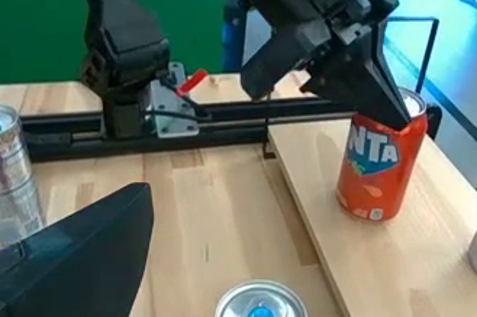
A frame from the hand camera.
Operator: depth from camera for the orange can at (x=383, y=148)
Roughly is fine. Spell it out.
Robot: Forty-one centimetres
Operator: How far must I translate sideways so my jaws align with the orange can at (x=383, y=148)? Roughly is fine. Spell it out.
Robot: Right seven centimetres
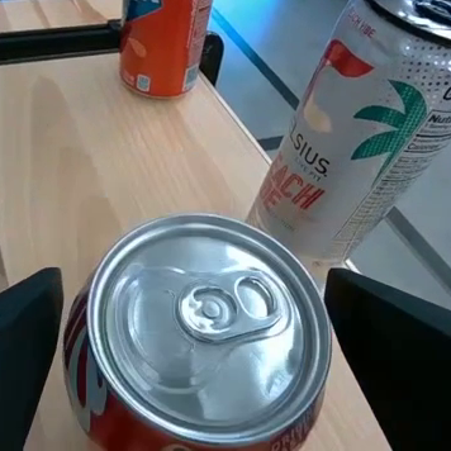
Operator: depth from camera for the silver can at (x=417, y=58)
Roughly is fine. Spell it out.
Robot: Twelve centimetres
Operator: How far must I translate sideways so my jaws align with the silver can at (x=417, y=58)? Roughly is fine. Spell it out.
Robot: Right seven centimetres
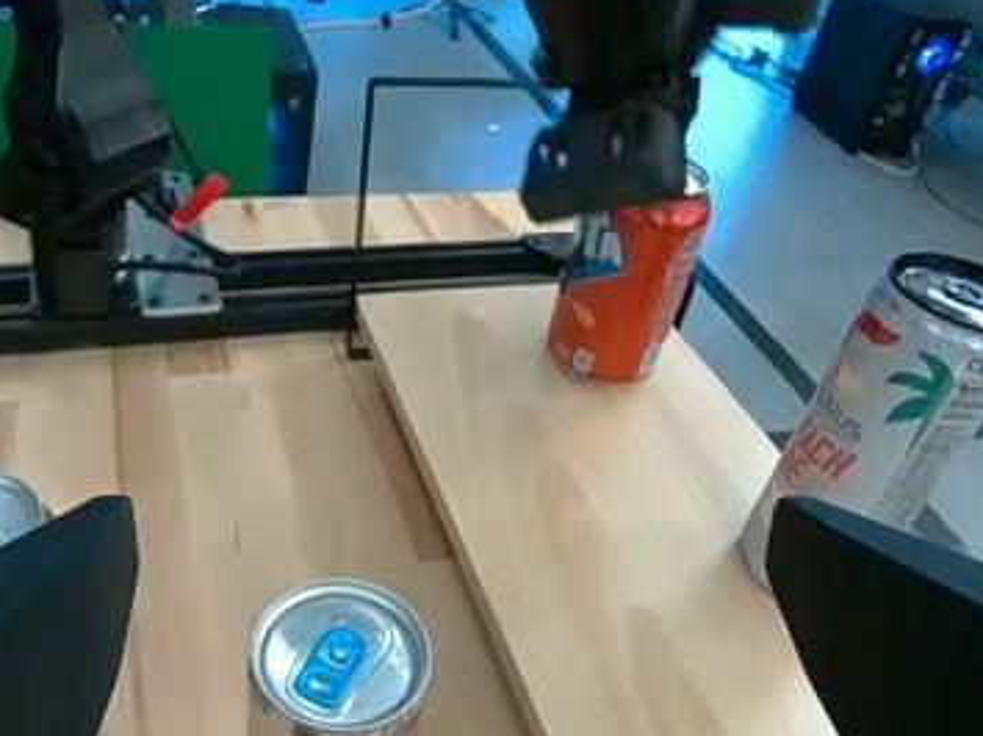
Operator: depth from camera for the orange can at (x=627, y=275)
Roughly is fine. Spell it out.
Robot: Forty-nine centimetres
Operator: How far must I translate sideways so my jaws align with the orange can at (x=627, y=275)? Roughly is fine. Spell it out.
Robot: Right twelve centimetres
